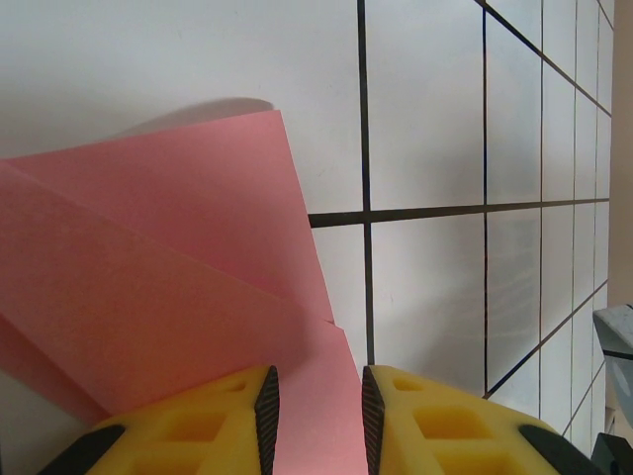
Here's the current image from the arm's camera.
TCP to the creased pink paper sheet at (143,324), side/vertical/depth components (inches)? left: 1.3 in / up: 1.0 in / back: 0.4 in
